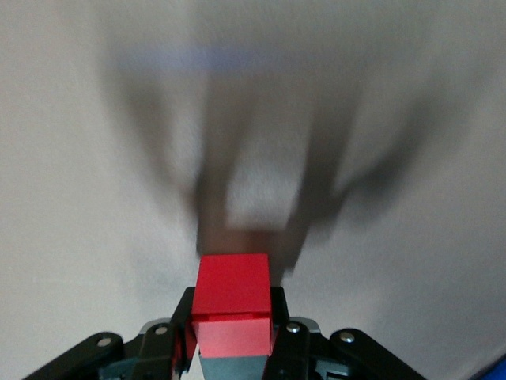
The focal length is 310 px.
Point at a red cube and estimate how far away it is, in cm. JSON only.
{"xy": [231, 310], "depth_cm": 13.0}
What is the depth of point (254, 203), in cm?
14.4
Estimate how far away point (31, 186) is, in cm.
14.4
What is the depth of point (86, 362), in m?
0.097
